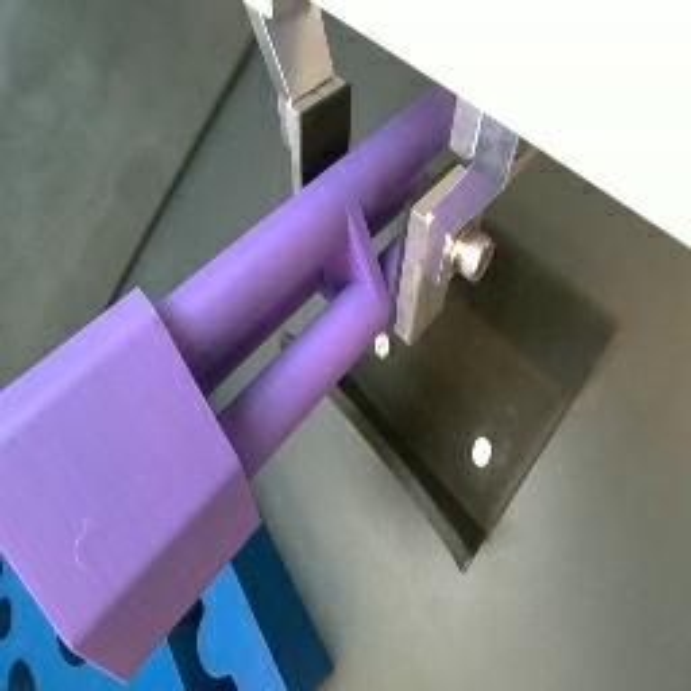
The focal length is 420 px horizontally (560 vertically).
What's the as-the-crow-flies distance from the spot at pixel (425,349) to the spot at pixel (109,225) (cm)? Format: JSON
=> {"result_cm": 28.7}
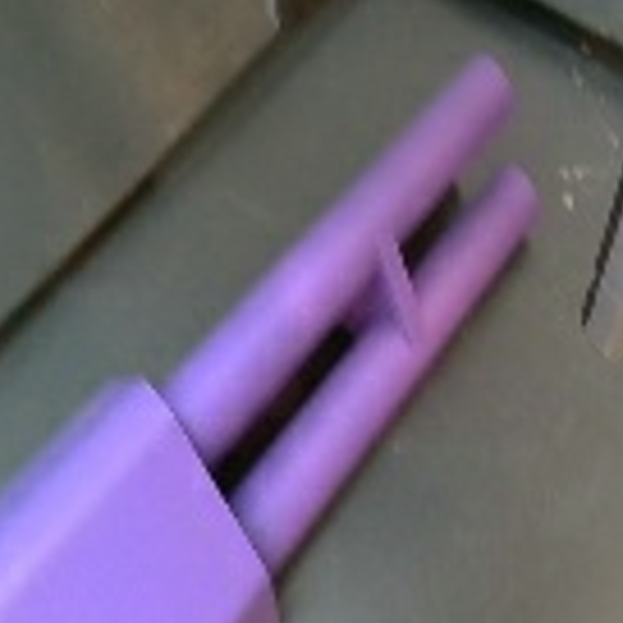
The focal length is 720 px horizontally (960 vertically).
What's the as-the-crow-flies distance from the spot at pixel (364,529) to the spot at pixel (29,414) (cm)? Format: JSON
=> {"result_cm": 9.2}
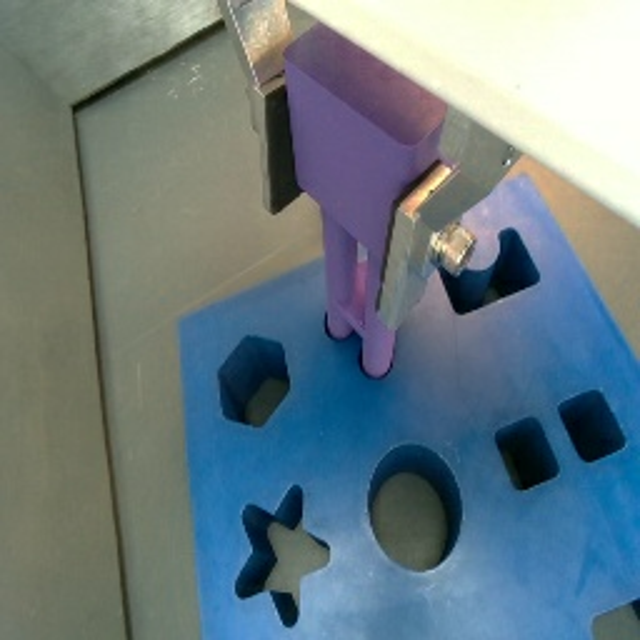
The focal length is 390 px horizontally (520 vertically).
What's the as-the-crow-flies distance from the spot at pixel (381,143) to the spot at pixel (261,221) (cm)? Format: JSON
=> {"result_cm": 21.8}
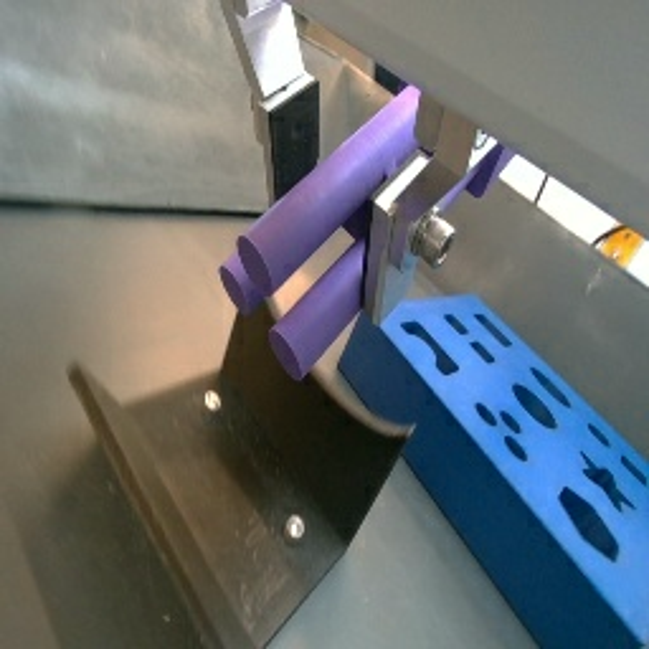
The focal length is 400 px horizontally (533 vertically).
What's the as-the-crow-flies distance from the spot at pixel (571,262) to the spot at pixel (381,239) (cm)? Format: JSON
=> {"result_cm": 51.4}
